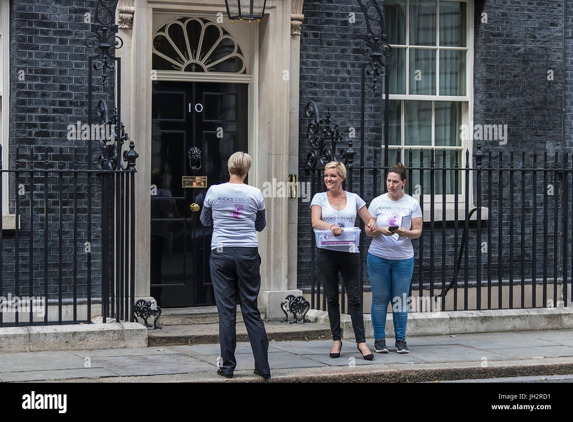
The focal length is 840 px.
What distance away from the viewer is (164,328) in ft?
30.2

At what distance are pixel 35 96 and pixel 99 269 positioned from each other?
204cm

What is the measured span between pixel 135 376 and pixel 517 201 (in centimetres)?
637

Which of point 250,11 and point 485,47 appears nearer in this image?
point 250,11

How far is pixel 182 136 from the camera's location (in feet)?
32.7

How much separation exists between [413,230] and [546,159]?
2.50 m

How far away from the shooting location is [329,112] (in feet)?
33.8

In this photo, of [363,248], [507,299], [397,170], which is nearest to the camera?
[397,170]

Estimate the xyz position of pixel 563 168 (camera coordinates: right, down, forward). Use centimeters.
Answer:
(330, -51, 995)

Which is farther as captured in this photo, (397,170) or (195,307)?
(195,307)

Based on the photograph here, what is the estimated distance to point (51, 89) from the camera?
9.27m

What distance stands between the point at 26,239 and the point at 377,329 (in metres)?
4.01

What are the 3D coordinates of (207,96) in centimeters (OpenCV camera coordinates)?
(-96, -139, 1011)

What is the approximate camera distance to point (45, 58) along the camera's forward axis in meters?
9.23

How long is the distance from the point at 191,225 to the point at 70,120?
1.87 metres

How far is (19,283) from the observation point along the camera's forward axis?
9141 mm

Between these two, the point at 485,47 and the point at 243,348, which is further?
the point at 485,47

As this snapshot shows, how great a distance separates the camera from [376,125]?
10.6 m

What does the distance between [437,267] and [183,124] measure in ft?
12.3

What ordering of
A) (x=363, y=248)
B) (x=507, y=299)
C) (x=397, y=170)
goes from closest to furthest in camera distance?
(x=397, y=170) → (x=363, y=248) → (x=507, y=299)

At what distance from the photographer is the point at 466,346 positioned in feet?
28.3

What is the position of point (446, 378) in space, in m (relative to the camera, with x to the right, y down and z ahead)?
(1.42, 1.48, 7.43)

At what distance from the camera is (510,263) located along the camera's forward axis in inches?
382
